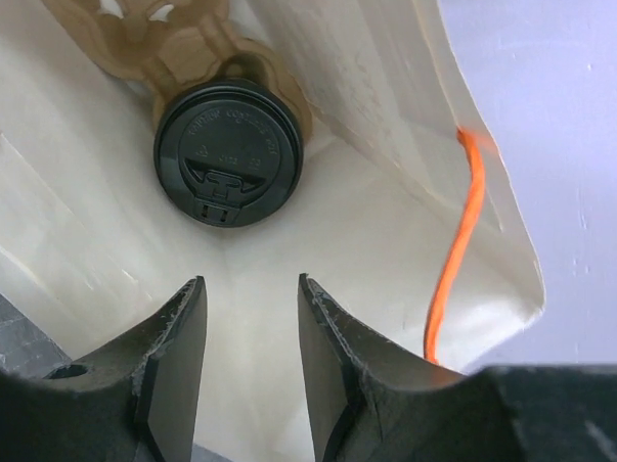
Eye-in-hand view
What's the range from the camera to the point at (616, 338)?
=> Roughly 0.570 metres from the viewpoint.
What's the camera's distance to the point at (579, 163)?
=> Around 0.546 metres.
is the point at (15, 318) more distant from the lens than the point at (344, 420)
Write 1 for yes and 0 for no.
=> 1
